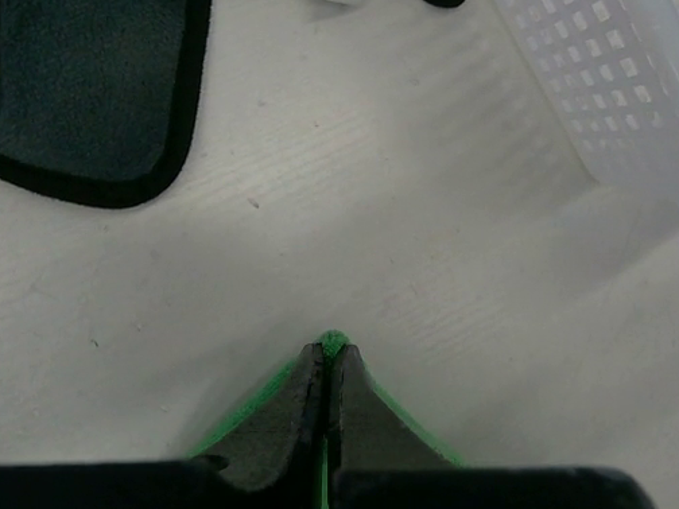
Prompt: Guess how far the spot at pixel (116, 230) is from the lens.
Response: The camera is 20.5 centimeters from the spot at pixel (116, 230).

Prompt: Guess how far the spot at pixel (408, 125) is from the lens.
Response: The camera is 23.4 centimeters from the spot at pixel (408, 125).

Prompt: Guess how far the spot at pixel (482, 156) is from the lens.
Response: The camera is 24.4 centimeters from the spot at pixel (482, 156).

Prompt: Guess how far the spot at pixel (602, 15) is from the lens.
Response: The camera is 17.1 centimeters from the spot at pixel (602, 15).

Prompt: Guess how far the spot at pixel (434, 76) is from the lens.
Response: The camera is 23.6 centimeters from the spot at pixel (434, 76).

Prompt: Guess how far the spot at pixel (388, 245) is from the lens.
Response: The camera is 23.4 centimeters from the spot at pixel (388, 245).

